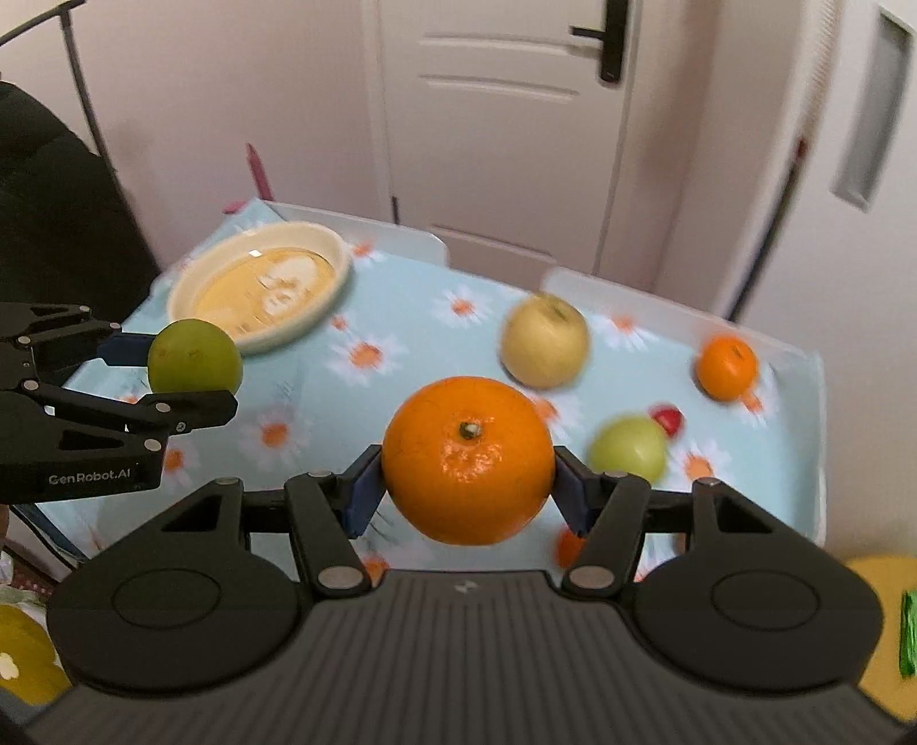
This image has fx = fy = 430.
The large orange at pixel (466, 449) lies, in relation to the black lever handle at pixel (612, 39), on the left side of it in the image.
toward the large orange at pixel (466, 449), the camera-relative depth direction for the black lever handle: closer
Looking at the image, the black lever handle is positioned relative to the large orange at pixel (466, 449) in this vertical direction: up.
